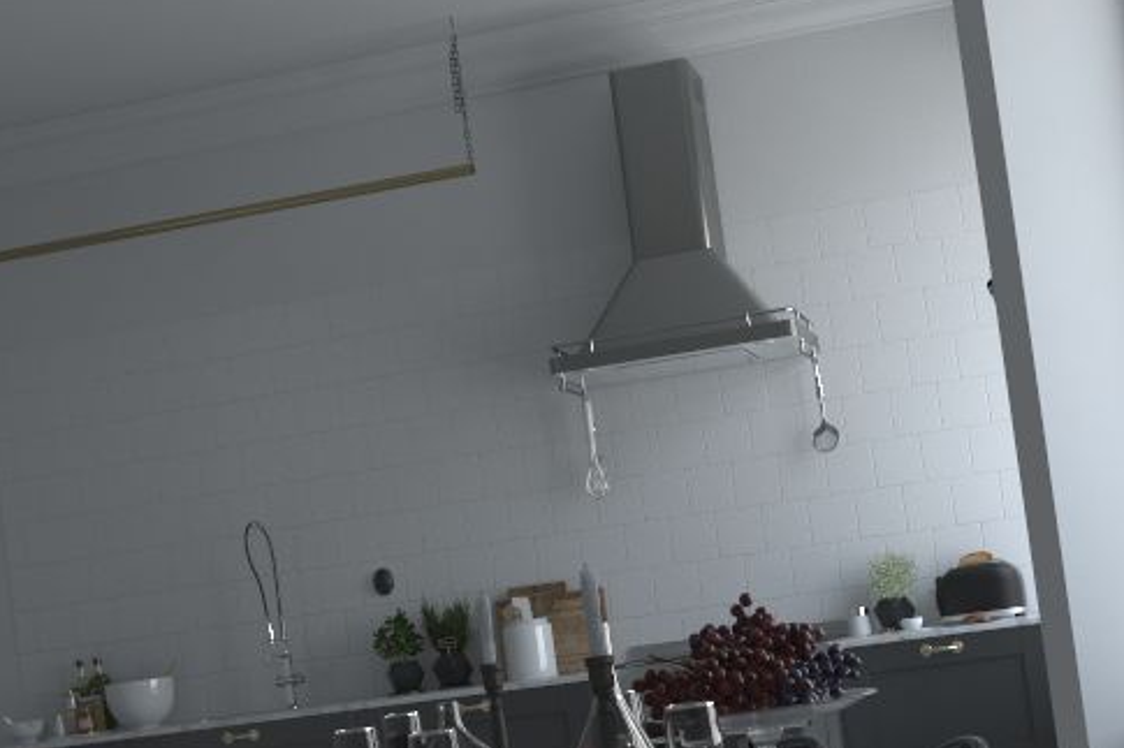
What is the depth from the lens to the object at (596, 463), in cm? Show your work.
Edges: (584, 399), (600, 498)
Actual size across the view ≈ 35.7 cm
Size in pixels = sqrt((600 - 584)^2 + (498 - 399)^2) = 100 px
Focal length ≈ 2060 px
Distance from the camera = focal length * actual size / size in pixels = 2060 * 35.7 / 100 = 735.4 cm
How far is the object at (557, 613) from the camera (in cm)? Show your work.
Edges: (497, 619), (584, 619)
Actual size across the view ≈ 31.3 cm
Size in pixels = 584 - 497 = 87 px
Distance from the camera = focal length * actual size / size in pixels = 2060 * 31.3 / 87 = 741.1 cm
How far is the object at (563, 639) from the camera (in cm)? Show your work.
Edges: (525, 597), (525, 685)
Actual size across the view ≈ 31.2 cm
Size in pixels = 685 - 597 = 88 px
Distance from the camera = focal length * actual size / size in pixels = 2060 * 31.2 / 88 = 730.4 cm
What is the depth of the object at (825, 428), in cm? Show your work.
Edges: (815, 357), (815, 449)
Actual size across the view ≈ 31.9 cm
Size in pixels = 449 - 357 = 92 px
Distance from the camera = focal length * actual size / size in pixels = 2060 * 31.9 / 92 = 714.3 cm
